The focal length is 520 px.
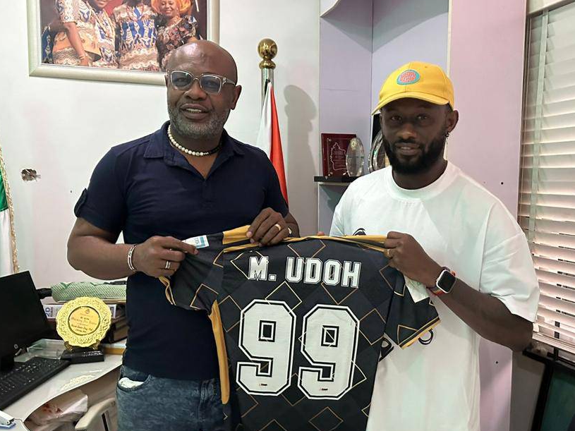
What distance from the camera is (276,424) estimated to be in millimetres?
1360

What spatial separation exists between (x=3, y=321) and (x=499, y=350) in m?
1.95

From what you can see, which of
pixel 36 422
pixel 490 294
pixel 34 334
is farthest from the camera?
pixel 34 334

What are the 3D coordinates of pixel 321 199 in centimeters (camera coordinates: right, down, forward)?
(20, -9, 309)

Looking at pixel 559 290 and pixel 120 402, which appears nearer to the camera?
pixel 120 402

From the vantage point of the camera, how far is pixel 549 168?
1956mm

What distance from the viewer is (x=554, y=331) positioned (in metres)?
1.94

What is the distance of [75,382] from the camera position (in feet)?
6.42

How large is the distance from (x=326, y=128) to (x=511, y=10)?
4.33 ft

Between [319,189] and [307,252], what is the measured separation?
5.89 feet

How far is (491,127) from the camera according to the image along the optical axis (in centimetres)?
194

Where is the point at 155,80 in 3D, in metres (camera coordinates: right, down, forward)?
(-0.69, -0.71, 2.80)

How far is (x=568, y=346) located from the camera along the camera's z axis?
187 cm

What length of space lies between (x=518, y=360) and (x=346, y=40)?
196 cm

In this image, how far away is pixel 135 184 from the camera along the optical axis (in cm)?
142

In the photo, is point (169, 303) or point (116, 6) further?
point (116, 6)

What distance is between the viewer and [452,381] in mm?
1322

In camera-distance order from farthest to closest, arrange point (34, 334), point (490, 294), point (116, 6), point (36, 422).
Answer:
point (116, 6), point (34, 334), point (36, 422), point (490, 294)

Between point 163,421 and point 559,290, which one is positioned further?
point 559,290

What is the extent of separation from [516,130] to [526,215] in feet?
1.15

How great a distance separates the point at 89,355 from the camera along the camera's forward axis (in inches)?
85.6

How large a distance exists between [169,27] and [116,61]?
33cm

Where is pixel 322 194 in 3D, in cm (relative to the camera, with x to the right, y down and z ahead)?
(21, -12, 309)
